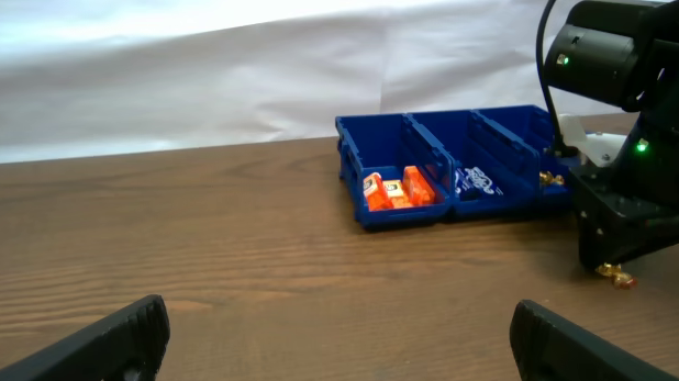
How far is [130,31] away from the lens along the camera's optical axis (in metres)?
0.487

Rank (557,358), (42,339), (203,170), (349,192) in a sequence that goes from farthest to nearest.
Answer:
(203,170) → (349,192) → (42,339) → (557,358)

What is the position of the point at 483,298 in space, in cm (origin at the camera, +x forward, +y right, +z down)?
(31.9, 12.9, 9.6)

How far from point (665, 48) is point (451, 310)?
23.9 cm

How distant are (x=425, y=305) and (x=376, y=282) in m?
0.049

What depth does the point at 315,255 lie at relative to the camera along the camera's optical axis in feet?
1.211

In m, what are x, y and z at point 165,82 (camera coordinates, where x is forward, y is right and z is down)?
(0.529, -0.262, -0.162)

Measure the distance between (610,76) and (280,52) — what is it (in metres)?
0.420

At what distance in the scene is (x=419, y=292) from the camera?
12.83 inches

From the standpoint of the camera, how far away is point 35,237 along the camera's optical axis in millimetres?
390

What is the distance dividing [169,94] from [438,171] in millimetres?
417

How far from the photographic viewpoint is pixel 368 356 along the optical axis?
0.889ft

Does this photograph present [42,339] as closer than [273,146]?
Yes

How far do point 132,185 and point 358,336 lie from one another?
0.386 m

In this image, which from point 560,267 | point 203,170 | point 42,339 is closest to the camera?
point 42,339

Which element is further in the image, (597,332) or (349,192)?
(349,192)

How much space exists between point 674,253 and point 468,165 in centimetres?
23.7

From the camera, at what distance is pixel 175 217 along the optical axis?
425mm

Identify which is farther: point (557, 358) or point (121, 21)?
point (121, 21)

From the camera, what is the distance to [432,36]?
568mm

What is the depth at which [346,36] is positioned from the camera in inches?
21.37

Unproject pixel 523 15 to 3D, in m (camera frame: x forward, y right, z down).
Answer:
(0.580, 0.299, -0.284)

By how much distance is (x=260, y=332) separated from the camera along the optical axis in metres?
0.289
